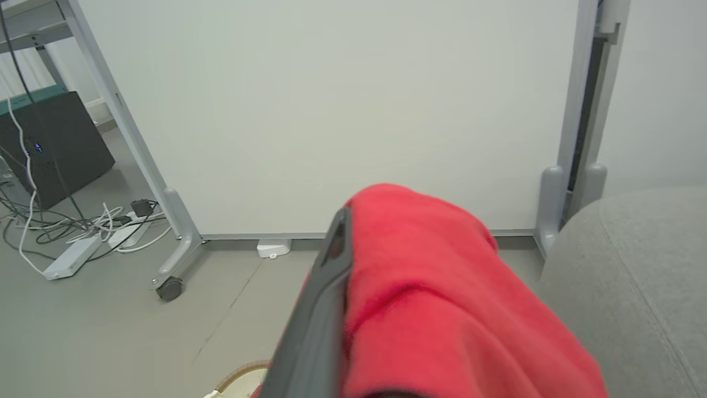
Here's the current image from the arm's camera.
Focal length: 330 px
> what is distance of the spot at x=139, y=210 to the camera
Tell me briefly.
Roughly 1248 mm from the viewpoint.
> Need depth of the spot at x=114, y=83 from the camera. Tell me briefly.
That's 745 mm.
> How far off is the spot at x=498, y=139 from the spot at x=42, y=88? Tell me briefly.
Somewhere around 2212 mm.
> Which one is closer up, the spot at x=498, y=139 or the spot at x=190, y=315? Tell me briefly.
The spot at x=498, y=139 is the nearer one.
